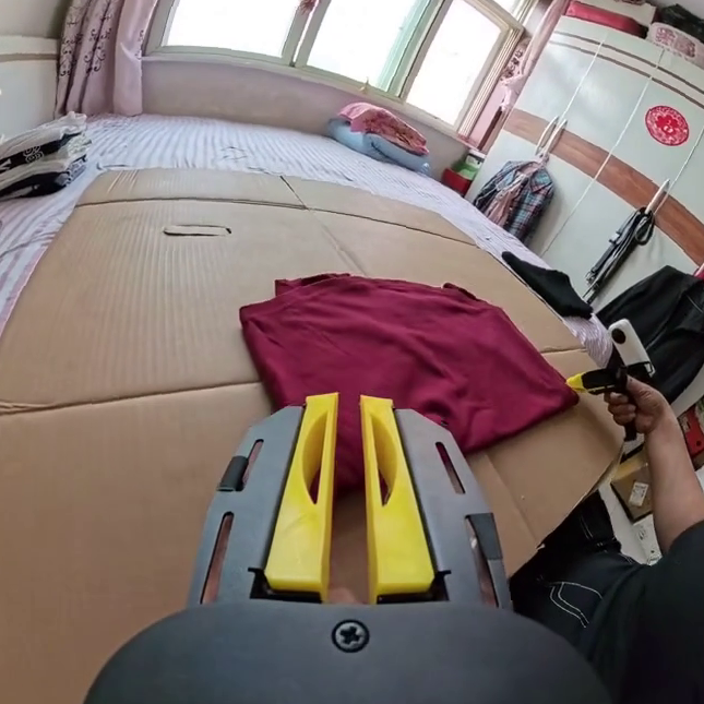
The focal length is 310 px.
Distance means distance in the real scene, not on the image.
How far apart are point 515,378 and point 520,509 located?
298 mm

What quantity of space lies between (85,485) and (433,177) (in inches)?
178.42

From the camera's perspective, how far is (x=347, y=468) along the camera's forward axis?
0.31m

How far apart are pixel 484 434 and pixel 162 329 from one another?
0.51 m

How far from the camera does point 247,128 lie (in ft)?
6.97

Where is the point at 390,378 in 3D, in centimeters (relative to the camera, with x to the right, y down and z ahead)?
(5.6, 3.7, 44.7)

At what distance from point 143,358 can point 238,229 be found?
1.507 ft

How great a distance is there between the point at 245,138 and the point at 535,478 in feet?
7.81

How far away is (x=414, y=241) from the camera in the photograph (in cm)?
105.0

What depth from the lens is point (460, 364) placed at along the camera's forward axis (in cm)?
55.3

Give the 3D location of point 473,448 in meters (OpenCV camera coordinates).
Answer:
(0.180, 0.136, 0.417)

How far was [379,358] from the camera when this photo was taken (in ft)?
1.55

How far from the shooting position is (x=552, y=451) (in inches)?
19.91

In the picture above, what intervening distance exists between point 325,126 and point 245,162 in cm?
204.4

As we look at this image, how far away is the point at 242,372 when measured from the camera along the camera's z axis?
0.40 m

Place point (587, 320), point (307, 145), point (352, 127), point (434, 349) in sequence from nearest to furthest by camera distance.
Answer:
1. point (434, 349)
2. point (587, 320)
3. point (307, 145)
4. point (352, 127)

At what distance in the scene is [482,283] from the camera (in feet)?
3.31

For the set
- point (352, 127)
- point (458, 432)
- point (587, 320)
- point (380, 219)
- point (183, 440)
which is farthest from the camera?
point (352, 127)

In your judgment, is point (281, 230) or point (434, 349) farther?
point (281, 230)

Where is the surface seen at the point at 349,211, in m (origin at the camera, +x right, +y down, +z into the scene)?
(-0.005, -0.508, 1.060)

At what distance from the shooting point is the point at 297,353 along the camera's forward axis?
42.0 centimetres

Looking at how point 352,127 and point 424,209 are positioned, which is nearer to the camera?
point 424,209

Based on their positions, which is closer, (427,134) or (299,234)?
(299,234)
